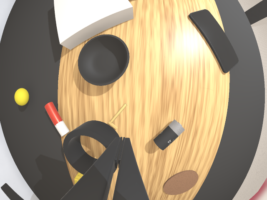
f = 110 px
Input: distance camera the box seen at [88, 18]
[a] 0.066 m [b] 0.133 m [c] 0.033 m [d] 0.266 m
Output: b
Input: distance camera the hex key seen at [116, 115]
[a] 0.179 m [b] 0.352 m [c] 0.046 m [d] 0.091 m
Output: a
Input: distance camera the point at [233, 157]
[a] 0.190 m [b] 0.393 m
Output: a
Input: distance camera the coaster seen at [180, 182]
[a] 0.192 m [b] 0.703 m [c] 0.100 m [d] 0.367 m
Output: a
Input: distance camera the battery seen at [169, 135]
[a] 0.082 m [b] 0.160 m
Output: b
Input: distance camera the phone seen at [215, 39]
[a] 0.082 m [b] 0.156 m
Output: b
